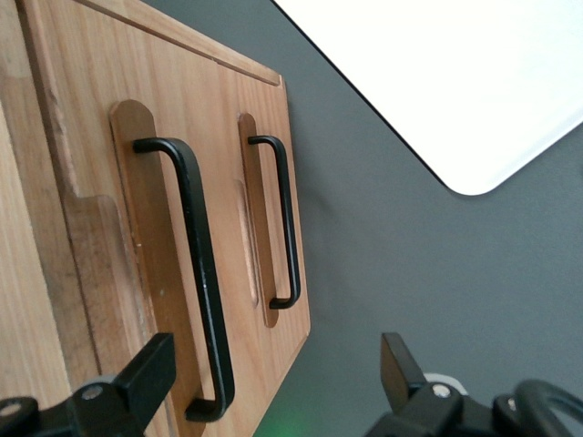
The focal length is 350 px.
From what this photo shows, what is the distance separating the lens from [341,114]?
16.56 inches

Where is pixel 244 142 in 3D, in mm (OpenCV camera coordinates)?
(-46, -69, 317)

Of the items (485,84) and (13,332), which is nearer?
(13,332)

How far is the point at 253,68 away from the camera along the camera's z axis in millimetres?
353

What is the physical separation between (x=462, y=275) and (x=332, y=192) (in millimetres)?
184

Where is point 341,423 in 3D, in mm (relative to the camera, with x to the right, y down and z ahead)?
(67, 302, 513)

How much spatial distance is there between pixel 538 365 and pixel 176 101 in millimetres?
473

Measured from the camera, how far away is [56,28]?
15.2 cm

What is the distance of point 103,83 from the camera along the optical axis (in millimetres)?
174

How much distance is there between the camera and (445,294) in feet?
1.393

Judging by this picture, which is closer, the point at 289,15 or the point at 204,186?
the point at 204,186

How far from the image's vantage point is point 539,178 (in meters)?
0.366

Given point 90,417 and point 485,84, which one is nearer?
point 90,417

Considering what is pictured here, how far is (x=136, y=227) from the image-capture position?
185 mm

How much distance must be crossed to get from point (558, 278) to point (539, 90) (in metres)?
0.201

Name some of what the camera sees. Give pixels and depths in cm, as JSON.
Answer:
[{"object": "thin black bar handle", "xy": [202, 273], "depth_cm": 19.2}]

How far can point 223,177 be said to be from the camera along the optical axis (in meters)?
0.285

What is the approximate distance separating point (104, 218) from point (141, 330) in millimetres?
65
